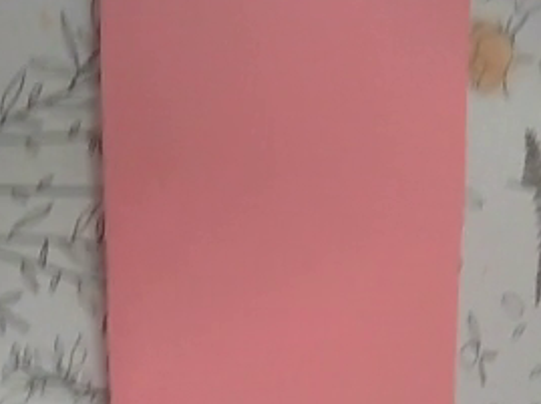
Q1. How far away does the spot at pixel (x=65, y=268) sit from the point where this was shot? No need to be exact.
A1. 154 millimeters.

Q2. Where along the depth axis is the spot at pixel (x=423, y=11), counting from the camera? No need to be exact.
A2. 200 millimeters.

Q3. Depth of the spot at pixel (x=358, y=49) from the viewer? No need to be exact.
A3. 190 millimeters.

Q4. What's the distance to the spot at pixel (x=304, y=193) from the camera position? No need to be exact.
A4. 182 millimeters.

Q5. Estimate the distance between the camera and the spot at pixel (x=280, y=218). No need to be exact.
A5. 179 millimeters.

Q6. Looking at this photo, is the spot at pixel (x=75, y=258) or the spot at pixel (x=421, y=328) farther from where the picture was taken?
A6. The spot at pixel (x=421, y=328).

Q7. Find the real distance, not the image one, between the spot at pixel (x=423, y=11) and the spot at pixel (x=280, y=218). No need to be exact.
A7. 65 millimeters.

